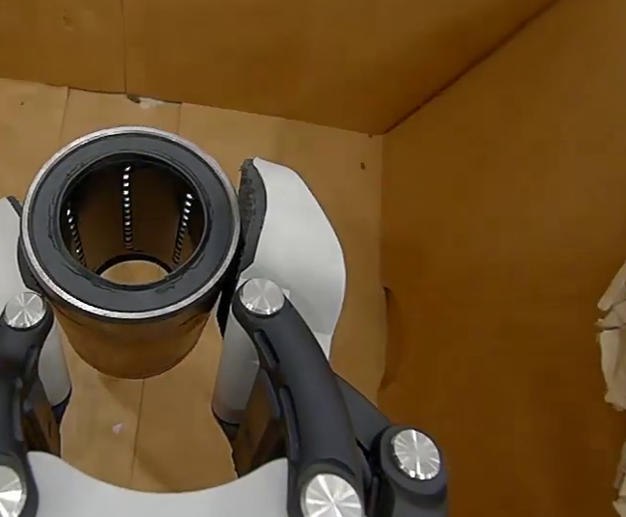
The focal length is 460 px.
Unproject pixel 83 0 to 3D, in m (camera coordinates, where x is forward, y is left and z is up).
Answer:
(0.149, 0.086, 0.097)

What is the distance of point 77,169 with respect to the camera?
0.315 feet

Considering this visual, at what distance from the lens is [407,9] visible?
16.5 cm

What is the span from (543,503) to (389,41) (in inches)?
6.29

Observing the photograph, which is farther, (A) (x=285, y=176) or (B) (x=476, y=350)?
(B) (x=476, y=350)

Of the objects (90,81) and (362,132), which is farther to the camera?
(362,132)

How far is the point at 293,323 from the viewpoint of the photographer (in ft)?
0.287

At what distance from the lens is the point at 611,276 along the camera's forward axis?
143 mm

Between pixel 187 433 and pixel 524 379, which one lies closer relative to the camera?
pixel 524 379

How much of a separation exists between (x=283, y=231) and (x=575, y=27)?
0.124m

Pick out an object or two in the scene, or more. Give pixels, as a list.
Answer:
- black cylindrical bearing [127, 255]

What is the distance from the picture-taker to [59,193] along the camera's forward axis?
0.303 feet

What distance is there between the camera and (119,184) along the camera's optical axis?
10.7 cm

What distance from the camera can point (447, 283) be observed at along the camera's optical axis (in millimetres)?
211

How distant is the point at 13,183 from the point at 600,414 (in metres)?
0.240

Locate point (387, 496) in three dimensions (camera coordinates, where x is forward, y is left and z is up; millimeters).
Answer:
(78, -10, -35)

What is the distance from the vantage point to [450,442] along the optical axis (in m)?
0.203

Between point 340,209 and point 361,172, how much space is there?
0.084 feet
